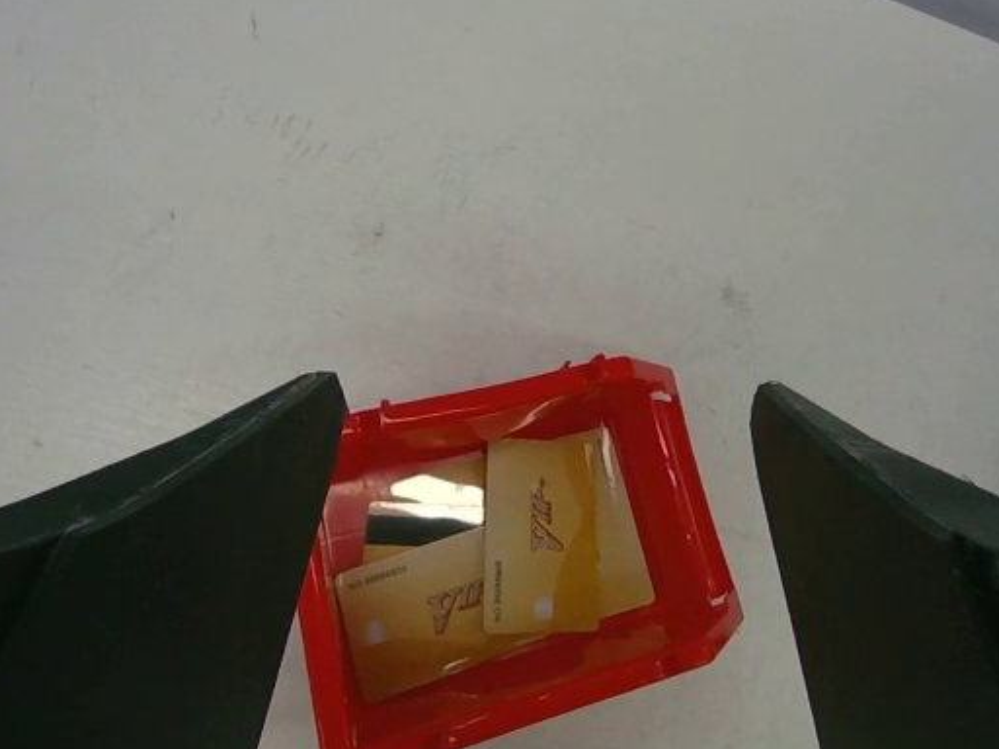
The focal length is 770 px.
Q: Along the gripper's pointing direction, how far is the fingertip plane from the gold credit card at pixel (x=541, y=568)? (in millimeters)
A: Around 46 mm to go.
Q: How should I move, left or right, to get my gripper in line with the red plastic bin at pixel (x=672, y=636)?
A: My answer: right.
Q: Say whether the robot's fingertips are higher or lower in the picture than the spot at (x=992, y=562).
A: In the picture, the robot's fingertips appear higher than the spot at (x=992, y=562).
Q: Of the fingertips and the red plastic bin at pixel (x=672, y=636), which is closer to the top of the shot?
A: The fingertips are nearer the top of the shot than the red plastic bin at pixel (x=672, y=636).
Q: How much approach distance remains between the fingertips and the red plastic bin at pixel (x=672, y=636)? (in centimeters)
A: The red plastic bin at pixel (x=672, y=636) is 1.3 cm ahead.
